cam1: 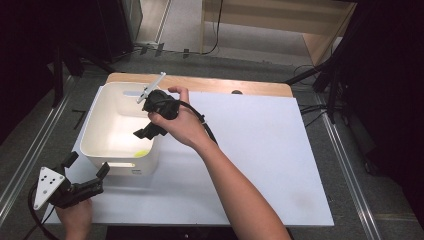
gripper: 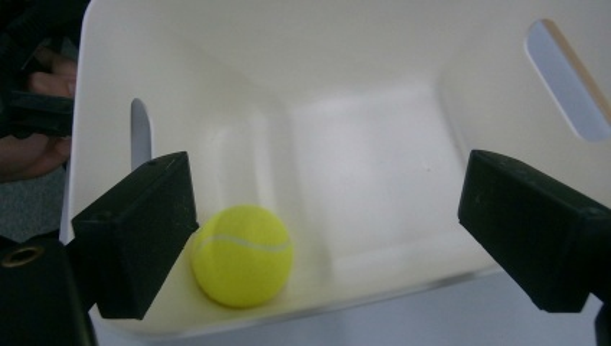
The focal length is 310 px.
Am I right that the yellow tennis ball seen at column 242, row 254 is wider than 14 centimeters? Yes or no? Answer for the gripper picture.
No

